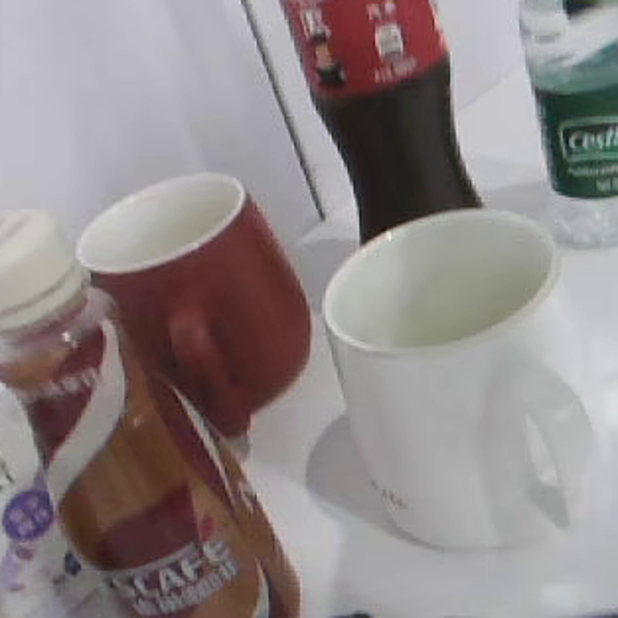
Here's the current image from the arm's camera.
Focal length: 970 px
If this image were a map with north pointing up, which of the brown drink bottle near [127, 502] or the white ceramic mug near [451, 374] would lie further north? -> the white ceramic mug
The brown drink bottle near [127, 502] would vanish from the frame earliest under a pan in which direction, left or right? -> right
Which direction should a lid resting on the white ceramic mug near [451, 374] be shifted in the image to cover the red mug near [194, 285] instead, right or left? -> left
If a cover slid in from the right edge of the image, would the brown drink bottle near [127, 502] be hidden before or after the white ceramic mug near [451, 374]? -> after
To push the red mug near [194, 285] aside, should the gripper travel along the left or right part of the frame? -> left
